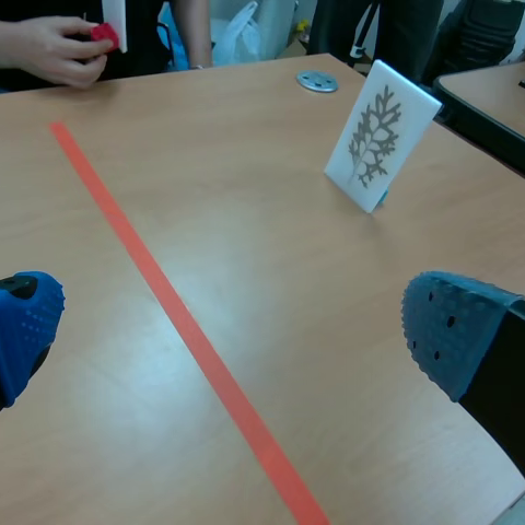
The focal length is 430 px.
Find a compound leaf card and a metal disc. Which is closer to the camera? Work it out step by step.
Compound leaf card: at (377, 138), depth ≈ 47.8 cm
Metal disc: at (317, 80), depth ≈ 72.8 cm
Depths: 47.8 < 72.8
Closer: compound leaf card
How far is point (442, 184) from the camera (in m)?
0.580
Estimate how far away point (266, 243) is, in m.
0.459
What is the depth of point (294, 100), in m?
0.677
